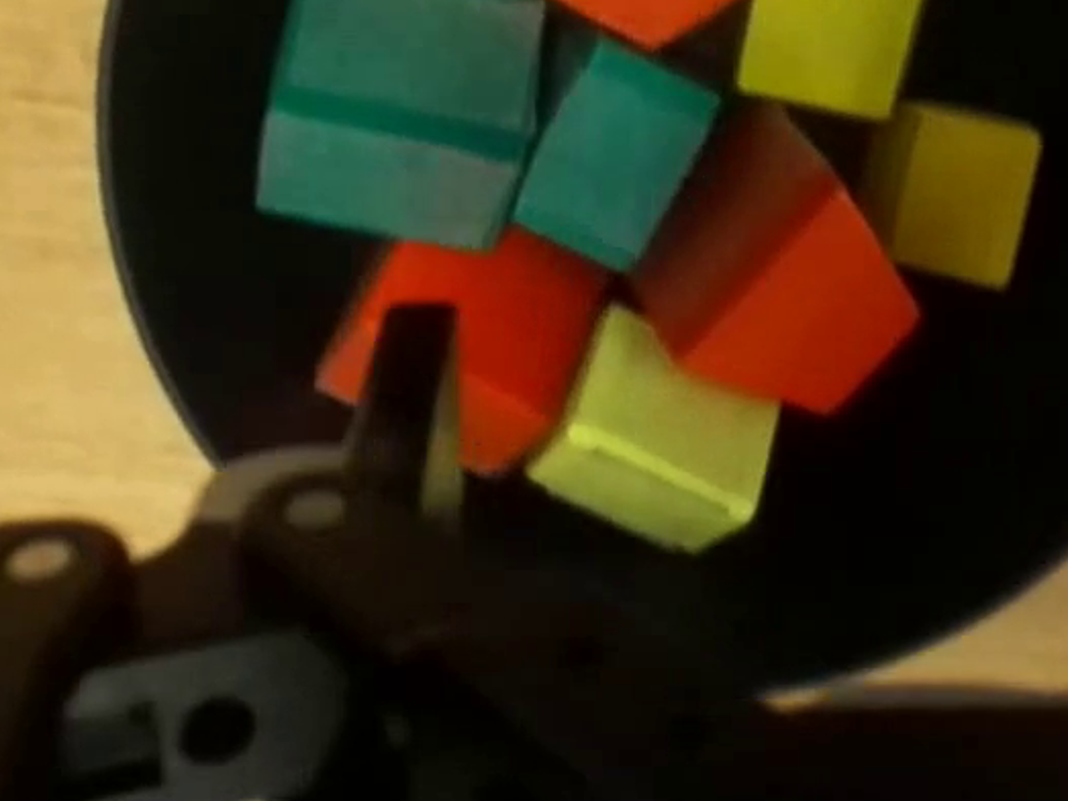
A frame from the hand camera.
Q: Reading the objects left to right like words in a sentence, does the green block at <407, 56> come before or after the red block at <770, 285>?
A: Before.
Q: Which way, leftward or rightward in the camera's view, must the green block at <407, 56> be slid to knock into the red block at <770, 285>?
A: Rightward.
